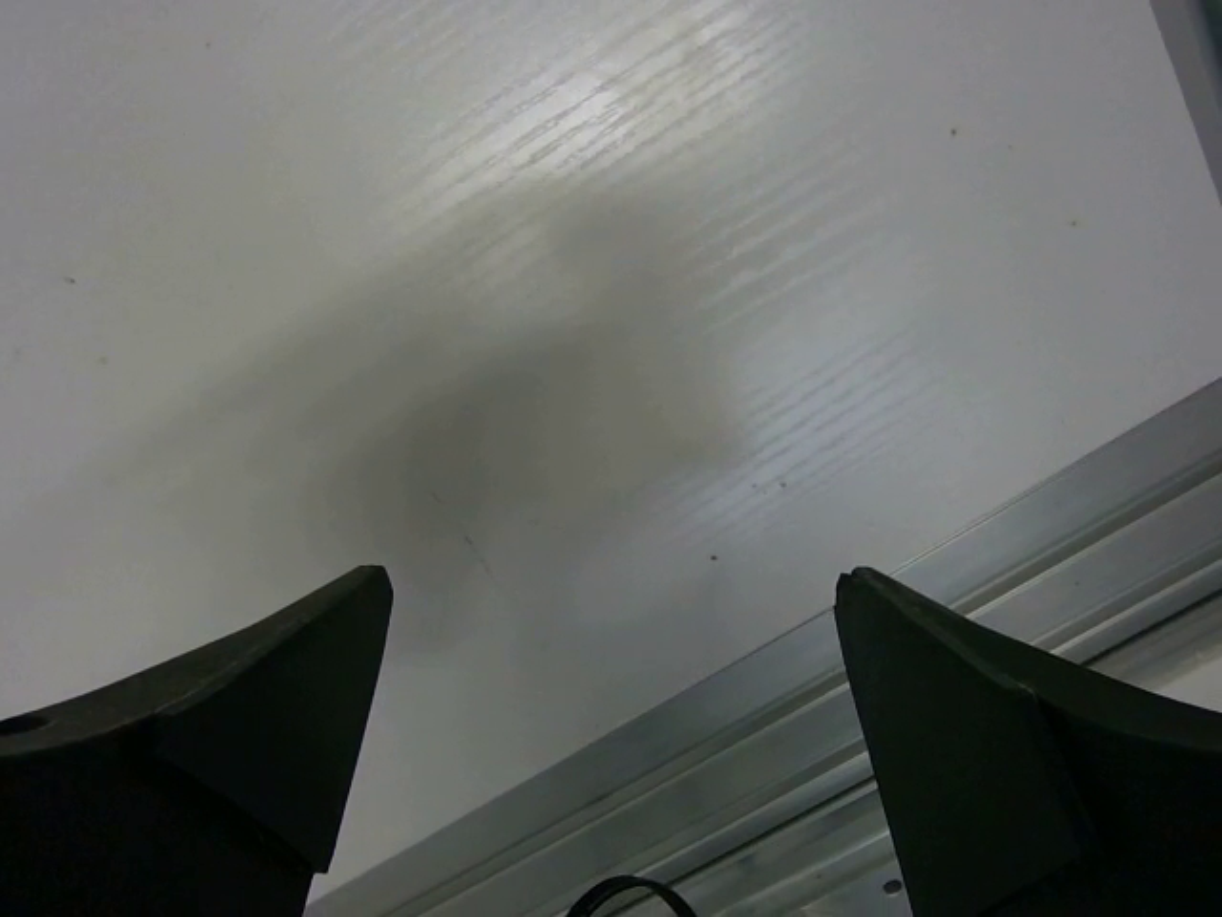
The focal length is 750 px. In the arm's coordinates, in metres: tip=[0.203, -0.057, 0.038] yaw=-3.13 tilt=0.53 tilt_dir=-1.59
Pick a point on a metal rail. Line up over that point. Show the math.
Metal rail: pixel (1012, 575)
Going straight down, the gripper lands at: (608, 480)
Gap right in the image ≈ 0.124 m
Gap up in the image ≈ -0.036 m
Image right, in the arm's axes = (cos(yaw), sin(yaw)) = (cos(-3.13), sin(-3.13)) = (-1.000, -0.012)
Image up, in the arm's axes = (-sin(yaw), cos(yaw)) = (0.012, -1.000)
Move = gap right × image right + gap up × image up = 0.124 × (-1.000, -0.012) + (-0.036) × (0.012, -1.000) = (-0.124, 0.035) m
New position = tip + move = (0.203, -0.057) + (-0.124, 0.035) = (0.079, -0.022) m
Length of the move = √((-0.124)² + 0.035²) = 0.129 m
Lined up before moving (within 0.02 m)? 0.129 ≥ 0.02, so no
